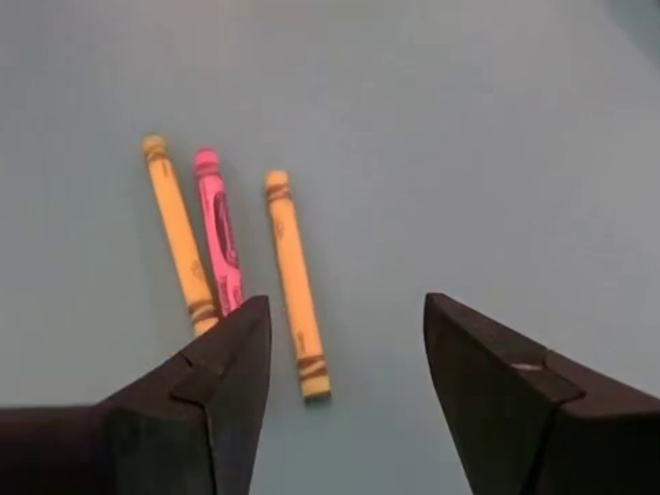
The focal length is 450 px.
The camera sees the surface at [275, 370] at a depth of 0.136 m.
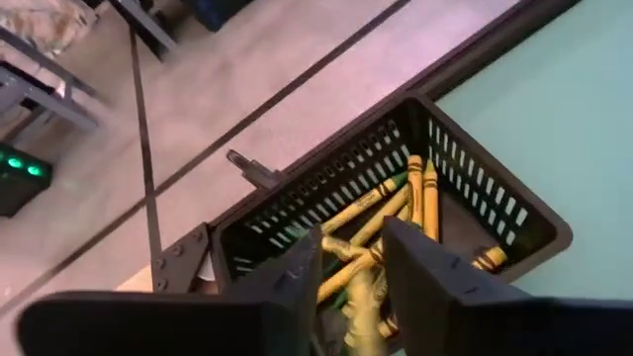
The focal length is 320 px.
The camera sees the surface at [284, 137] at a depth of 1.440 m.
